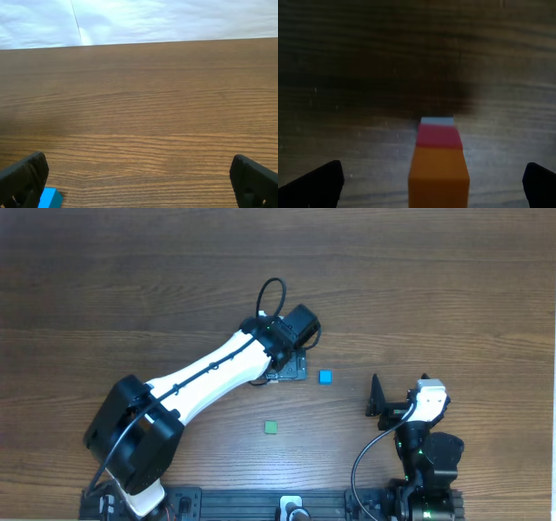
I need the depth offset of pixel column 281, row 24 relative to pixel column 458, row 138, please. (in millimeters) No need to be exact. Answer in a sentence. My estimate is 33 millimeters.
Compute the depth of pixel column 423, row 181 in camera coordinates. (in millimeters) No need to be exact. Tell me briefly. Estimated at 77 millimeters.
How far apart are pixel column 278, row 89 and pixel column 423, row 181 in real space, point to point in millimeters? No need to be exact. Tell me briefly. roughly 142 millimeters
Is pixel column 386, row 175 less than 80 millimeters away from where the picture was taken? True or false? False
i need the depth for pixel column 278, row 89
(in millimeters) No need to be exact. Answer in a sentence. I'd say 154 millimeters.
Can you tell how far pixel column 347, row 138 is from the camera in millimeters? No need to be exact. Tell me briefly. Somewhere near 161 millimeters.
Depth to pixel column 399, row 160, please. (in millimeters) No need to be exact. Tell me briefly. Looks like 164 millimeters.
Estimate the real-world distance between pixel column 347, row 138 and pixel column 281, row 24. (in millimeters) No need to be exact. Tell me briefly. Estimated: 97 millimeters.
